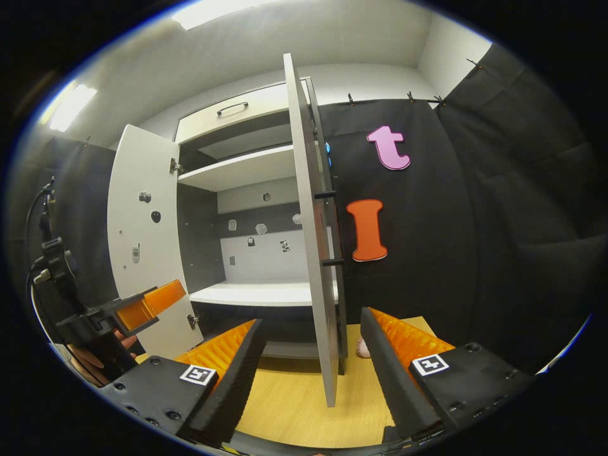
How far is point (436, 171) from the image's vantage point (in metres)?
0.901

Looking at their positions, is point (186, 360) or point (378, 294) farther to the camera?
point (378, 294)

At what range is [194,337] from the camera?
0.570 meters

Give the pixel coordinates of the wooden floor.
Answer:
(304, 405)

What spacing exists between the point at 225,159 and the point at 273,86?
47.5 cm

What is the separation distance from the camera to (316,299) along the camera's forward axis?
0.240 metres

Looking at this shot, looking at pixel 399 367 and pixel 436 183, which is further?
pixel 436 183

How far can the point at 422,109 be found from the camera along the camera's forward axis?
93.4 centimetres

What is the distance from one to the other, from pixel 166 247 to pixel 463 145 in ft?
5.059

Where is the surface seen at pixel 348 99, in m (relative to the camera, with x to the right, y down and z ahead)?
(0.297, -1.000, 1.099)

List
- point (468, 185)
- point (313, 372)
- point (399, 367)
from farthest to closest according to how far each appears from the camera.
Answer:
1. point (468, 185)
2. point (313, 372)
3. point (399, 367)

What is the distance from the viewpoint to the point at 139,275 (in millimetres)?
416

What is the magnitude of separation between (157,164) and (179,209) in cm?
21.1

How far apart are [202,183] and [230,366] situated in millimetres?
819

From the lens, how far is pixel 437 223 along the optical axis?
88.3 centimetres

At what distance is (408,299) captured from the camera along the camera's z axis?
2.921 feet

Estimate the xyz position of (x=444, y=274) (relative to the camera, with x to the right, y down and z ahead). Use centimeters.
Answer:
(73.3, 27.0, 84.9)

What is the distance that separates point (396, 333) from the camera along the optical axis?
99 millimetres
